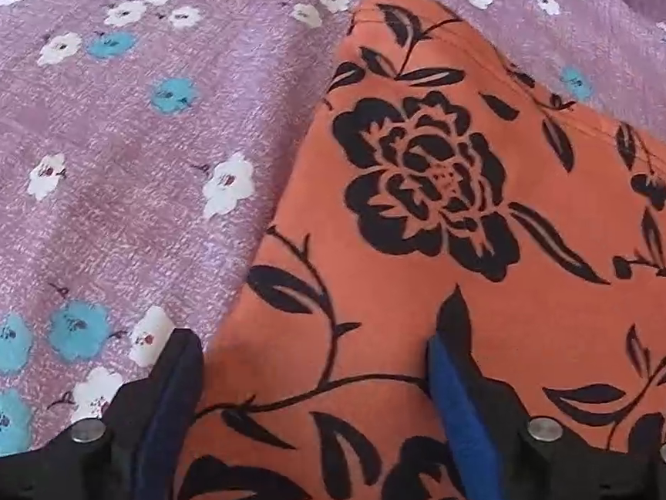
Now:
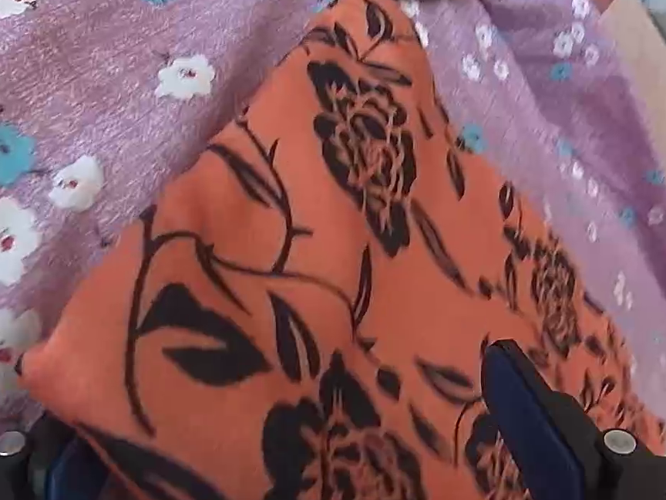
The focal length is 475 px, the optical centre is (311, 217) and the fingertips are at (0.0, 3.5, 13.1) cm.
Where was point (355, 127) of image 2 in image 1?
[412, 159]
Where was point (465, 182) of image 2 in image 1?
[572, 146]
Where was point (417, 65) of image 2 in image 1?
[466, 48]
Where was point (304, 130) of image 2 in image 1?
[335, 208]
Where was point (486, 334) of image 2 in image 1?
[631, 322]
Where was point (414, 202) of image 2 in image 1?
[513, 204]
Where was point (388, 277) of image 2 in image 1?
[495, 310]
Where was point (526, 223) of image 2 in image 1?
[656, 161]
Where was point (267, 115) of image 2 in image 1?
[294, 208]
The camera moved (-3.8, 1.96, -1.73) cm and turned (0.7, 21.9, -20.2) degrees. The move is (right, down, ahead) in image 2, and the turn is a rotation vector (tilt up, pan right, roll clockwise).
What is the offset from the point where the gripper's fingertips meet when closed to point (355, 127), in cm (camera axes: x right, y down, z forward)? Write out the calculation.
In image 1: (412, 159)
Lens distortion: small
Without the rotation = (412, 159) rotated by (-0.7, -21.9, 20.2) degrees = (245, 172)
Shift in x = 245 - 355 = -110 px
Pixels from centre = 245 - 311 = -66 px
Depth = (focal length × move right - pixels from centre × move ahead) / shift = (475 × (-3.8) - (-66) × (-1.73)) / (-110) = (-1805 - 114.18) / (-110) = -1919.18 / (-110) = 17.4 cm
Right of the camera = (x - centre x) × depth / focal length = (355 - 311) × 17.4 / 475 = 1.6 cm
Down from the camera = (y - centre y) × depth / focal length = (127 - 217) × 17.4 / 475 = -3.3 cm
From the fingertips = (right, down, depth) - fingertips = (1.6, -3.3, 17.4) - (0.0, 3.5, 13.1) = (1.6, -6.8, 4.3) cm
Between the fingers? no
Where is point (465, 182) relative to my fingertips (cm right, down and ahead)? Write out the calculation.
In image 1: (572, 146)
Lens distortion: too large to triangulate
Depth by eye ≈ 23.6 cm
Right of the camera ≈ 8.0 cm
Down from the camera ≈ -1.8 cm
From the fingertips = (right, down, depth) - fingertips = (8.0, -1.8, 23.6) - (0.0, 3.5, 13.1) = (8.0, -5.3, 10.5) cm
Between the fingers? no
